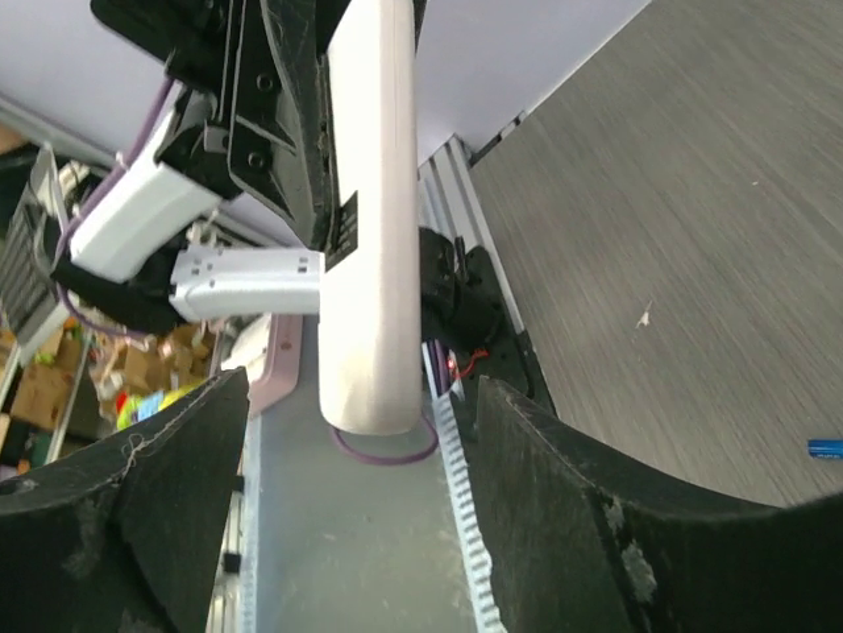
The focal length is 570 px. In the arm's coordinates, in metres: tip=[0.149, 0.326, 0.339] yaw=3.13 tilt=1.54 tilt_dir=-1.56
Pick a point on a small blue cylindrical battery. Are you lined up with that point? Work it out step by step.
Small blue cylindrical battery: at (827, 449)
Where the gripper would land if lowered straight down: (367, 386)
Offset right in the image: about 0.050 m
Offset up in the image: about 0.061 m (measured in the arm's xy plane; from this camera angle, the point appears below the landing spot)
Image right, in the arm's axes = (cos(yaw), sin(yaw)) = (cos(3.13), sin(3.13)) = (-1.000, 0.012)
Image up, in the arm's axes = (-sin(yaw), cos(yaw)) = (-0.012, -1.000)
Move = offset right * image right + offset up * image up = 0.050 * (-1.000, 0.012) + 0.061 * (-0.012, -1.000) = (-0.051, -0.060) m
Target = tip + move = (0.149, 0.326) + (-0.051, -0.060) = (0.098, 0.266) m
Length of the move = sqrt((-0.051)^2 + (-0.060)^2) = 0.079 m
Lined up (within 0.02 m)? 0.079 >= 0.02, so no
